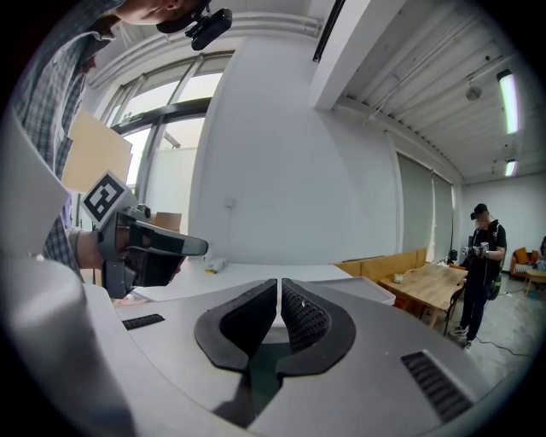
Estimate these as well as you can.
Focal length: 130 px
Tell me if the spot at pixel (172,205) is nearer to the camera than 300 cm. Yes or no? yes
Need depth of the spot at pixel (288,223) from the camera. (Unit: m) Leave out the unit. 1.102
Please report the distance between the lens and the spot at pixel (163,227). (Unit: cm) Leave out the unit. 79.3
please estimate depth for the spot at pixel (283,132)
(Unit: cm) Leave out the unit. 112.3
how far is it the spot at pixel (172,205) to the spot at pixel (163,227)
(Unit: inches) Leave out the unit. 23.3
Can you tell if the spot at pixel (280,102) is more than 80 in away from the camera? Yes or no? no
